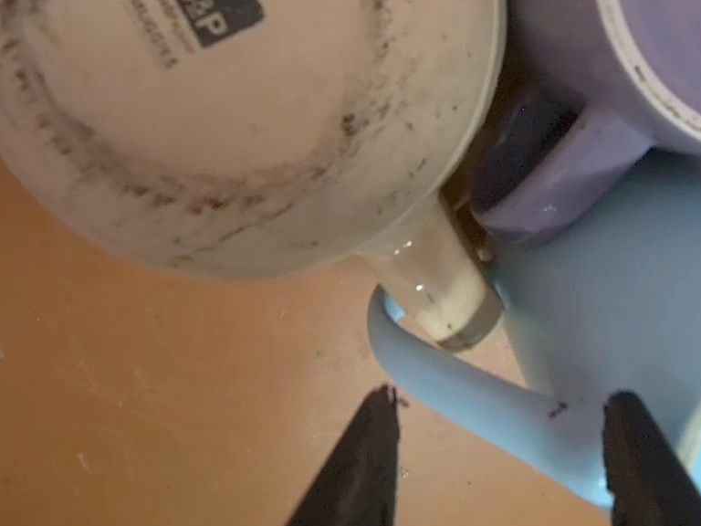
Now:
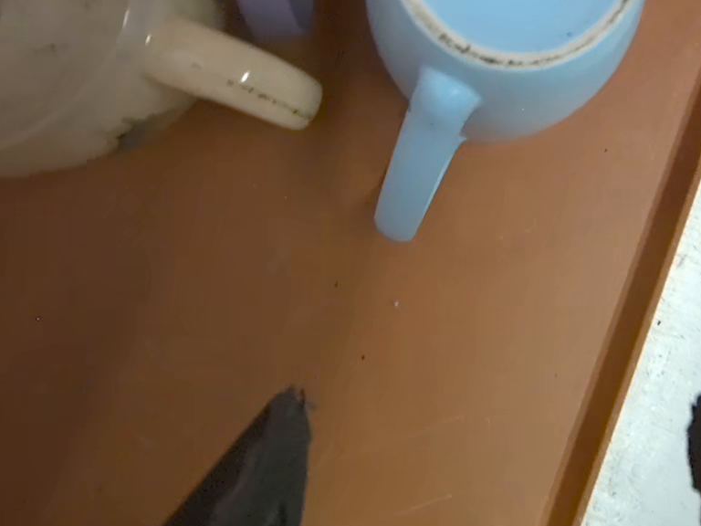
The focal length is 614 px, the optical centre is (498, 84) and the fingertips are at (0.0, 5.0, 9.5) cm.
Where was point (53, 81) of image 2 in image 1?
[283, 266]
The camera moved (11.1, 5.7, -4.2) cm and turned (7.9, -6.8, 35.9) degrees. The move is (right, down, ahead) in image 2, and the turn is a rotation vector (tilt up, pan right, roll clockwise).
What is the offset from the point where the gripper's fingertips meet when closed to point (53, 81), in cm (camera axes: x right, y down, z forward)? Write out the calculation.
Same point in image 1: (283, 266)
Lens distortion: small
Without the rotation = (283, 266) rotated by (-7.9, 6.8, -35.9) degrees = (524, 428)
Parallax in x = 524 - 53 = 471 px
Pixels from centre = 524 - 498 = 26 px
Depth = (focal length * move right - pixels from centre * move ahead) / parallax = (614 * 11.1 - 26 * (-4.2)) / 471 = (6815.4 - (-109.2)) / 471 = 6924.6 / 471 = 14.7 cm
Right of the camera = (x - centre x) * depth / focal length = (53 - 498) * 14.7 / 614 = -10.7 cm
Down from the camera = (y - centre y) * depth / focal length = (81 - 84) * 14.7 / 614 = -0.1 cm
From the fingertips = (right, down, depth) - fingertips = (-10.7, -0.1, 14.7) - (0.0, 5.0, 9.5) = (-10.7, -5.1, 5.2) cm
Between the fingers? no
